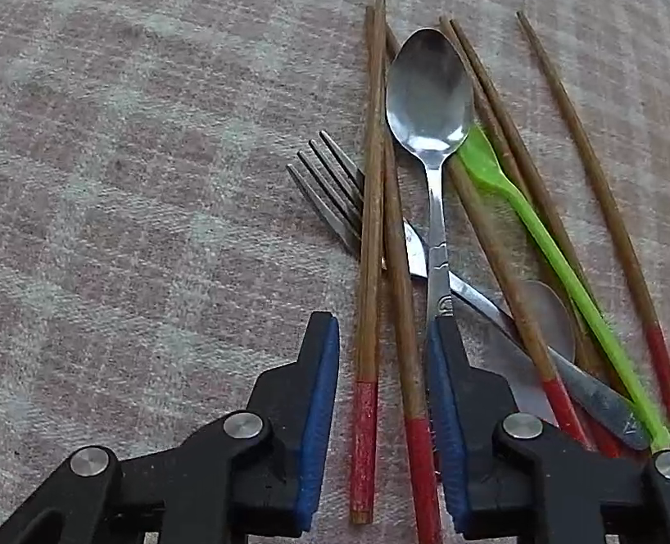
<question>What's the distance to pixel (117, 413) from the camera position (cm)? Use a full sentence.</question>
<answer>Pixel (117, 413) appears at a camera distance of 14.4cm.</answer>
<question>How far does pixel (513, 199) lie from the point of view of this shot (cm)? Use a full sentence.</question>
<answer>Pixel (513, 199) sits 18.6cm from the camera.</answer>
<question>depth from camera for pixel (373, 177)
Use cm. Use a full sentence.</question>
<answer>The camera is separated from pixel (373, 177) by 17.7cm.</answer>
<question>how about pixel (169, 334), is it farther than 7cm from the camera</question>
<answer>yes</answer>
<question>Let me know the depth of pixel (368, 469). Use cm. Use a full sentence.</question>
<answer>The camera is separated from pixel (368, 469) by 15.1cm.</answer>
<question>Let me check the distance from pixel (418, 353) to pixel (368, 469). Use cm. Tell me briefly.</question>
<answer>Straight-line distance, pixel (418, 353) to pixel (368, 469): 4.3cm.</answer>
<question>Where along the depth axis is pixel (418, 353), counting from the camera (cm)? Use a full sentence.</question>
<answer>Judging by eye, pixel (418, 353) is 16.8cm from the camera.</answer>
